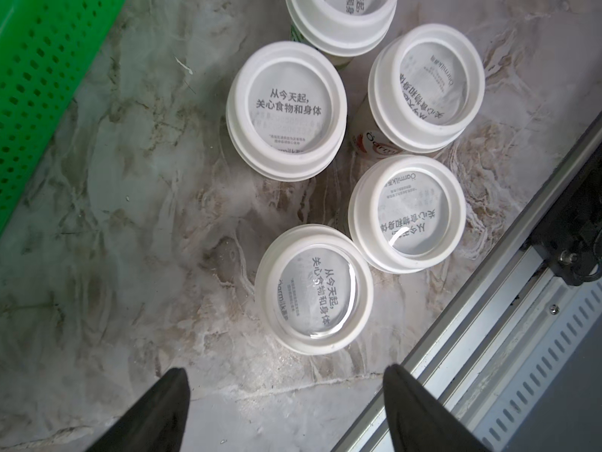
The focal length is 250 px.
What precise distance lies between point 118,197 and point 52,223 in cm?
5.0

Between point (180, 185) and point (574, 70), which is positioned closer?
point (180, 185)

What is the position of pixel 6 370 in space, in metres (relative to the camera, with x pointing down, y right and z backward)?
(0.099, -0.217, -0.169)

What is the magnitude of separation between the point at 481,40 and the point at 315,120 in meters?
0.234

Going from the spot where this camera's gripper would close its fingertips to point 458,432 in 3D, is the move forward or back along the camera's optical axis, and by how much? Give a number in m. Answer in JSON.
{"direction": "back", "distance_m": 0.030}

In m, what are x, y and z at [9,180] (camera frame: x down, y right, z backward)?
(-0.028, -0.190, -0.154)

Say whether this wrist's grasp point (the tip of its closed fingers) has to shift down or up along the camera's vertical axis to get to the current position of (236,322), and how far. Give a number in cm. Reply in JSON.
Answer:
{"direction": "down", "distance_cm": 2.2}

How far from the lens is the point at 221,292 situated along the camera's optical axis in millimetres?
205

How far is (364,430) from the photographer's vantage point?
22.8 centimetres

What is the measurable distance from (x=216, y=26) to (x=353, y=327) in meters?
0.243

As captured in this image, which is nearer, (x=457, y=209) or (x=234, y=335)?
(x=457, y=209)

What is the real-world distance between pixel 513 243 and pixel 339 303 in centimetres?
22.3

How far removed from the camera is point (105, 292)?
0.609 ft

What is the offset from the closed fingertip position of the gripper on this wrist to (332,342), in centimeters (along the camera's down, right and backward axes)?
(0.9, 2.3, -5.2)

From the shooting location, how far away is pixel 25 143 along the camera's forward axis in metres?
0.154

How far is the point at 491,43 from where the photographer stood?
27.3cm

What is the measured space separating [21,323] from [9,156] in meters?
0.114

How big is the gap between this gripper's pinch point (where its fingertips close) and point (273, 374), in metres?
0.137

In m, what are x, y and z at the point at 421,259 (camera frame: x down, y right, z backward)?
(0.019, 0.072, -0.158)

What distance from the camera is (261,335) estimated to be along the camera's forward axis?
21.1 centimetres

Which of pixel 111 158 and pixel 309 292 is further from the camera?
pixel 111 158

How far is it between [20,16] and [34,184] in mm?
111

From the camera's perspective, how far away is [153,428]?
0.067 metres

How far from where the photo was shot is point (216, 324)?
0.666 feet

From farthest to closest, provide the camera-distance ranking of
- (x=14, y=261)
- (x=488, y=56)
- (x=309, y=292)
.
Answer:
(x=488, y=56) > (x=14, y=261) > (x=309, y=292)

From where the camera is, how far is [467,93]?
0.570 feet

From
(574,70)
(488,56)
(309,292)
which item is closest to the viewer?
(309,292)
